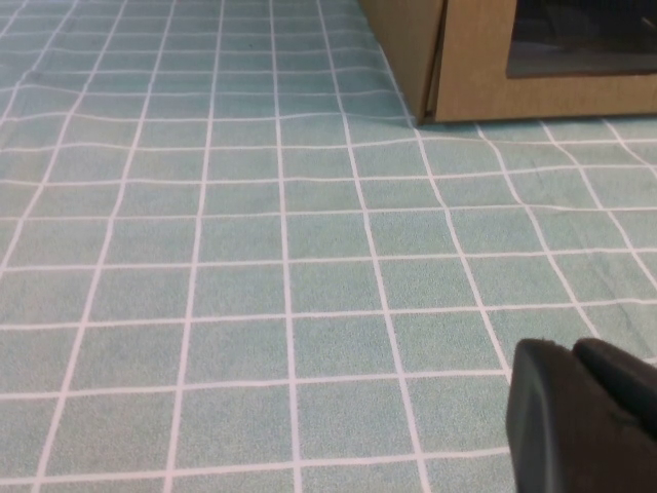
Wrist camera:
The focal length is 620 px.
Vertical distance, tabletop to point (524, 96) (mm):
25
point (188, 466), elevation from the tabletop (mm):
0
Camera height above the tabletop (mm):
220
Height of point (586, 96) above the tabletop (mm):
22
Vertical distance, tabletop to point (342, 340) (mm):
0
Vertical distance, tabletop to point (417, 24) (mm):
59
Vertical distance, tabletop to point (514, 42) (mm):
60
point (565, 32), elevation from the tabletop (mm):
61
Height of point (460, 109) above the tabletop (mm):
18
